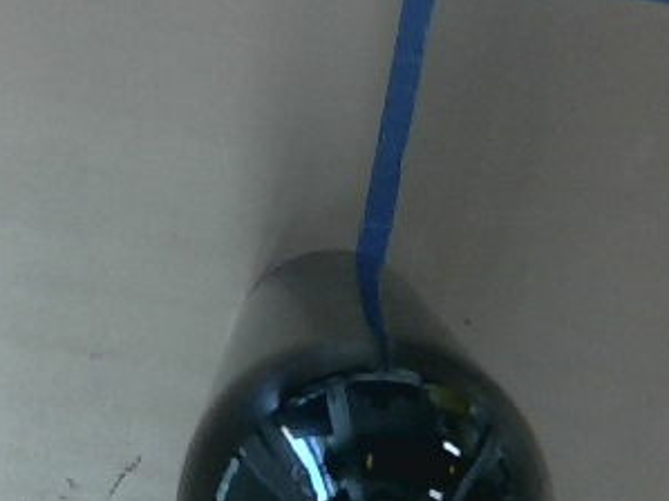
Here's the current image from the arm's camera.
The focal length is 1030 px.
- How far does the spot at 126,139 lie from the point of view of this shot, in millimetres? A rough figure will do. Spell it out.
- Three hundred thirty-five millimetres.
- please estimate depth for the spot at 417,265
Measure in millimetres. A rough figure will do. Spell it out.
- Three hundred forty-seven millimetres.
- What's the camera's distance to the spot at 515,242, in millimetres? A rough figure will do. Spell it out.
- Three hundred fifty millimetres.
- how far is the spot at 417,265 from the spot at 151,233 in real life
Measure in millimetres. A rough figure will do. Spell it out.
- Eighty-nine millimetres.
- distance camera the spot at 627,253
Measure in millimetres. A rough figure will do. Spell it out.
- Three hundred fifty-three millimetres.
